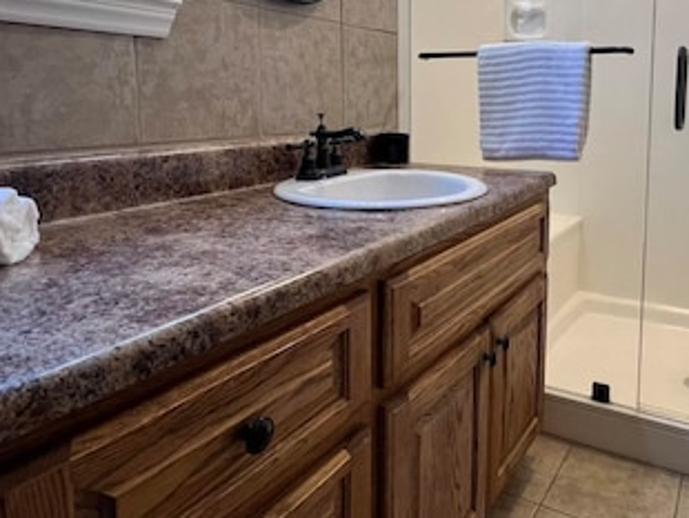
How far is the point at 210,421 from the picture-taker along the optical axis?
2.09ft

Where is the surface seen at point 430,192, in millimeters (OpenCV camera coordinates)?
(212, -164, 1326)

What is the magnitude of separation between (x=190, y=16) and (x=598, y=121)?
1.87m

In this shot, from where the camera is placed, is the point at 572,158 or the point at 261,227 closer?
the point at 261,227

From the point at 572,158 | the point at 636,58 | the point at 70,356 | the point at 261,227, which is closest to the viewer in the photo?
the point at 70,356

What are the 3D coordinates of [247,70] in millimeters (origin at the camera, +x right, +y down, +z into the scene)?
(-205, -426, 1256)

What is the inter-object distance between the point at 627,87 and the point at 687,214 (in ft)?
1.99

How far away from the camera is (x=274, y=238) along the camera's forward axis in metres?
0.85

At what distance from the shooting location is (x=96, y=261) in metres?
0.79

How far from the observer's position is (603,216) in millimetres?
2380

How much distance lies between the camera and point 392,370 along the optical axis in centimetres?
90

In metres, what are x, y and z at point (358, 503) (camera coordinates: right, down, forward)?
(0.04, 0.34, 0.89)

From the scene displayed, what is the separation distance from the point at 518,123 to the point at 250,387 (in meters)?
1.13

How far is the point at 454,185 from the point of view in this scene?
126 centimetres

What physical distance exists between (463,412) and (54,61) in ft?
3.10

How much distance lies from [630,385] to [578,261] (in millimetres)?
764

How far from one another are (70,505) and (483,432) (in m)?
0.86

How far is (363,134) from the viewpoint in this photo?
150cm

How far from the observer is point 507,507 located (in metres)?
1.57

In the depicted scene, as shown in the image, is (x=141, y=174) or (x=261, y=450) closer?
(x=261, y=450)

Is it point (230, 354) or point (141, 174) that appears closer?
point (230, 354)

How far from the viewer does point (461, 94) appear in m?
1.99

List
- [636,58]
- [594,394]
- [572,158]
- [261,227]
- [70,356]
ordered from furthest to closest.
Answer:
[636,58]
[594,394]
[572,158]
[261,227]
[70,356]
